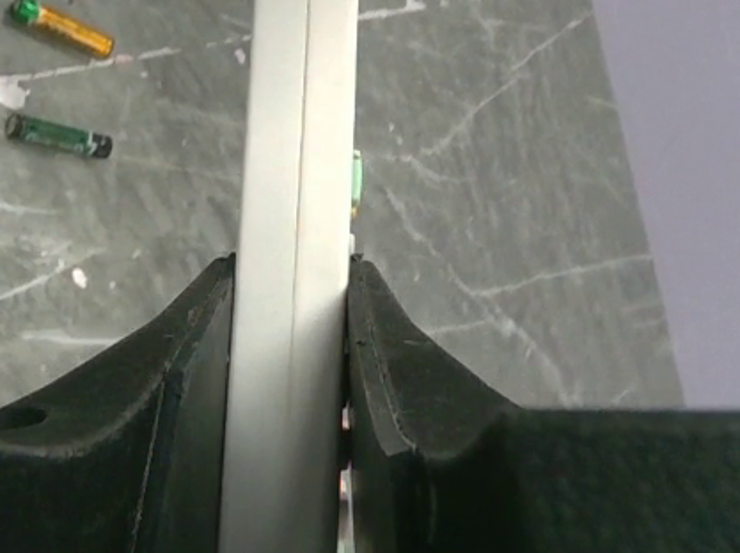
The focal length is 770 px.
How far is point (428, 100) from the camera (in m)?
0.507
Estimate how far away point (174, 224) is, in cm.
35.2
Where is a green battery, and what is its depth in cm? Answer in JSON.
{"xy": [27, 128], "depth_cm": 29.9}
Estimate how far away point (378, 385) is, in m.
0.085
